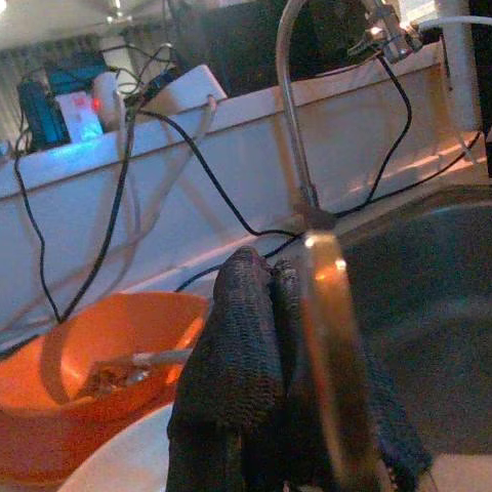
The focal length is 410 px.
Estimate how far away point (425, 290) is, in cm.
64.0
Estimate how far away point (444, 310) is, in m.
0.639
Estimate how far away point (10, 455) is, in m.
0.326
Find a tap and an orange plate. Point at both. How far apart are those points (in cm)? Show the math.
Tap: at (400, 41), depth: about 38.6 cm
Orange plate: at (35, 383), depth: about 36.9 cm
Offset in the image plane: about 46.3 cm
Depth offset = 38.6 - 36.9 = 1.7 cm
Total distance = sqrt(offset in the image plane^2 + depth offset^2) = sqrt(46.3^2 + 1.7^2) = 46.3 cm
